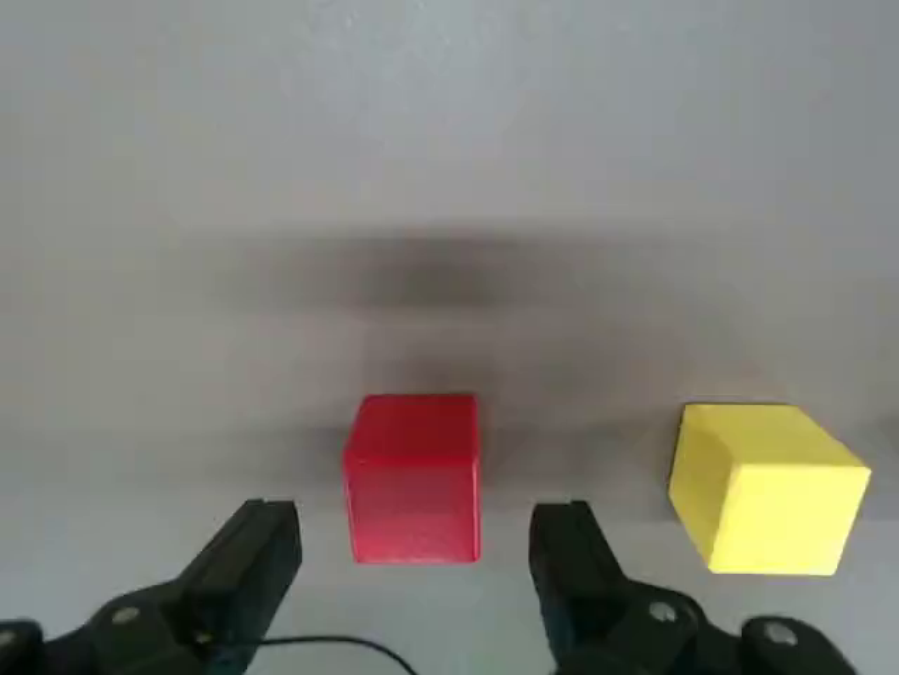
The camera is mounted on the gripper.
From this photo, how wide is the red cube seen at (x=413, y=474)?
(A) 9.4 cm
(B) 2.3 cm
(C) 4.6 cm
(C) 4.6 cm
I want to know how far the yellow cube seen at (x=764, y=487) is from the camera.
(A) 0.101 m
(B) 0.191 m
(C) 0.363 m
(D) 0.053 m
(B) 0.191 m
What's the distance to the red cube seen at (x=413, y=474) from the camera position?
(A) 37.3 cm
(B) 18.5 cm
(B) 18.5 cm
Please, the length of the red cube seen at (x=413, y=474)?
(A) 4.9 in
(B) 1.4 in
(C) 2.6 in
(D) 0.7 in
(C) 2.6 in
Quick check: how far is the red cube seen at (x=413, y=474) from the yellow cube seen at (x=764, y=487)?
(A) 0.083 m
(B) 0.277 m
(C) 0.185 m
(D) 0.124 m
(D) 0.124 m
